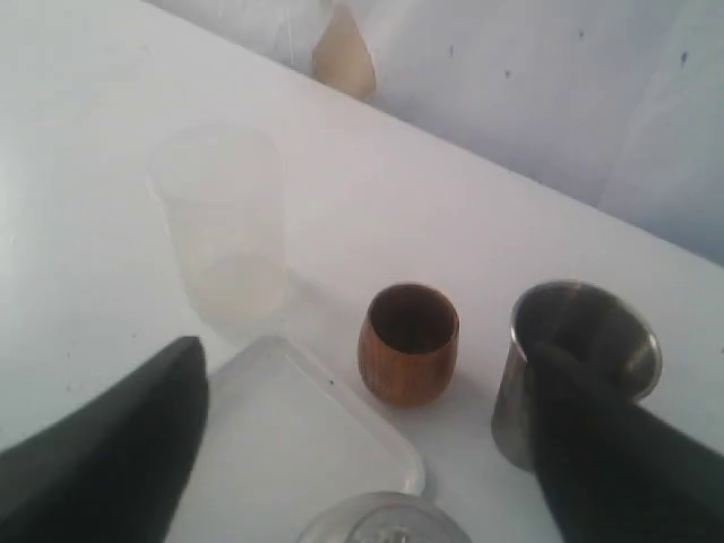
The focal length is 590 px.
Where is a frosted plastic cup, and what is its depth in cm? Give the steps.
Pixel: (217, 174)
Endpoints: (202, 125), (256, 315)
Apparent size = √((256 − 202)² + (315 − 125)²) = 198 px
True size ≈ 16.2 cm
Depth = focal length × true size ÷ apparent size = 590 × 16.2 ÷ 198 = 48.3 cm
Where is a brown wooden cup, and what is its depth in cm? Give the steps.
Pixel: (411, 328)
Endpoints: (401, 405), (414, 284)
Apparent size = √((414 − 401)² + (405 − 284)²) = 122 px
True size ≈ 8.8 cm
Depth = focal length × true size ÷ apparent size = 590 × 8.8 ÷ 122 = 42.6 cm
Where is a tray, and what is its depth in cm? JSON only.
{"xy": [292, 446], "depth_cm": 41.4}
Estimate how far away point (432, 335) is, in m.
0.437
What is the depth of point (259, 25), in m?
0.819
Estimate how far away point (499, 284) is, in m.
0.550
